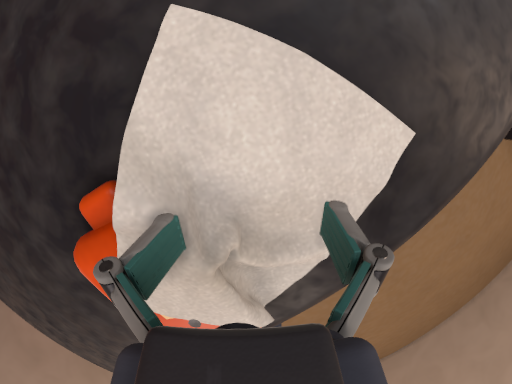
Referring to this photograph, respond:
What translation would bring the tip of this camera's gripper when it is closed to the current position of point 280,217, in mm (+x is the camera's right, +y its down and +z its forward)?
(26, 3, 49)

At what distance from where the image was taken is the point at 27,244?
201mm

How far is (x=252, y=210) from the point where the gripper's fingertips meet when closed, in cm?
4.5

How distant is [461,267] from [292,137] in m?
1.810

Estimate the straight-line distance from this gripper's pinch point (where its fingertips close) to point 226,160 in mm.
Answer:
48

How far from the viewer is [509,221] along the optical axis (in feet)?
3.110

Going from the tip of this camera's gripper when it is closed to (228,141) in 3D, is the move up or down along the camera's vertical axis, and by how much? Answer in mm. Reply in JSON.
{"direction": "up", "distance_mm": 52}

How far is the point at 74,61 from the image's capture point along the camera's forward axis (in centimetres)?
11.4

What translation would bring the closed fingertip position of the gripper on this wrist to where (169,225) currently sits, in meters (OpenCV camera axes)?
(-0.039, 0.000, -0.021)

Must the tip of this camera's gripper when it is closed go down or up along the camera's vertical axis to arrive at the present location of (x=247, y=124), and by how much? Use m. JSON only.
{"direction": "up", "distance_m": 0.062}

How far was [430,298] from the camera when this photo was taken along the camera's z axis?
124.7cm

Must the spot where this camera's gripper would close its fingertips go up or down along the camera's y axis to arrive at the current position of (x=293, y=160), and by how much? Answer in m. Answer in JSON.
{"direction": "up", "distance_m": 0.040}

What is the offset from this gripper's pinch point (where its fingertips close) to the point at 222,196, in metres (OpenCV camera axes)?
(-0.019, -0.015, 0.036)

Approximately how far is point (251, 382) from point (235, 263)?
0.170 meters

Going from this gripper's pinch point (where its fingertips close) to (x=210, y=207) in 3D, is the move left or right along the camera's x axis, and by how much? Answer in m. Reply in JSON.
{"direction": "left", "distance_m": 0.027}

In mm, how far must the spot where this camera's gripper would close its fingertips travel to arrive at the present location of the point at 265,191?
42

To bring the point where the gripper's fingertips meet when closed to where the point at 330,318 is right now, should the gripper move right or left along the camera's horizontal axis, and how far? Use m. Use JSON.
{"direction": "right", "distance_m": 0.034}

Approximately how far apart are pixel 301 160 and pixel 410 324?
2162 millimetres

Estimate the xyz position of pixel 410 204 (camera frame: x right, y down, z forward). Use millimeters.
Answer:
(146, 12, 184)

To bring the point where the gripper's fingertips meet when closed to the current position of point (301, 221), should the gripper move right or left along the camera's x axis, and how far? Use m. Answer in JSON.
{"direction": "right", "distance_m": 0.044}
